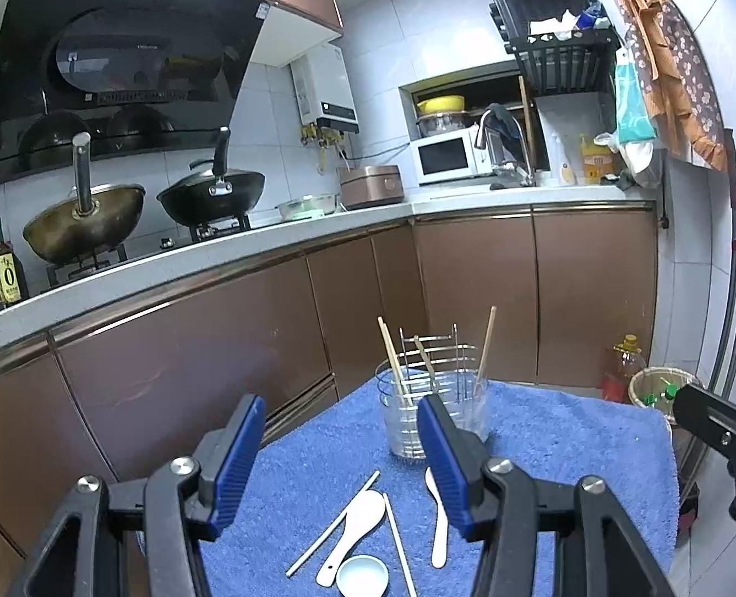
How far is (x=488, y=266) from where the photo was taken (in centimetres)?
112.3

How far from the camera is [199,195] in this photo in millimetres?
740

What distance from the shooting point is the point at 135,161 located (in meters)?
0.849

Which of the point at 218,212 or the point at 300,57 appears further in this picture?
the point at 300,57

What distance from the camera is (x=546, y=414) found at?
450 millimetres

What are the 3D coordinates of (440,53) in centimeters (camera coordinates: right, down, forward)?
(40.3, -128.5, 139.8)

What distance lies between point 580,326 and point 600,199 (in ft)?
1.398

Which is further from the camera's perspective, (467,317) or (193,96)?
(467,317)

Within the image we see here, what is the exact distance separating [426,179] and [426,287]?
27.38 inches

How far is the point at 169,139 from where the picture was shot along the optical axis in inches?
35.60

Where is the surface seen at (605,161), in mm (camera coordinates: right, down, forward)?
(1034, -595, 1100)

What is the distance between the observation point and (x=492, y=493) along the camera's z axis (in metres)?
0.072

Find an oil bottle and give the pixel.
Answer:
[6,266]

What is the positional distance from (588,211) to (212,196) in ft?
3.568

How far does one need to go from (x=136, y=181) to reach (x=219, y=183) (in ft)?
1.370

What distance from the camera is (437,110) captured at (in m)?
1.521

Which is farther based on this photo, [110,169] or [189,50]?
[110,169]

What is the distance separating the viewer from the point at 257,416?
10.8cm
